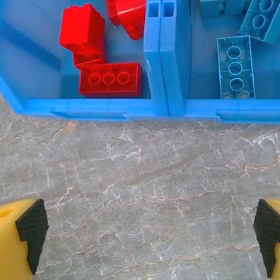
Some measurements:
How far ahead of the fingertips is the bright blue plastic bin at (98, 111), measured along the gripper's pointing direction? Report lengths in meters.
0.16 meters.
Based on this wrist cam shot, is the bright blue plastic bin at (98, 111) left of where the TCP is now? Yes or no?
yes
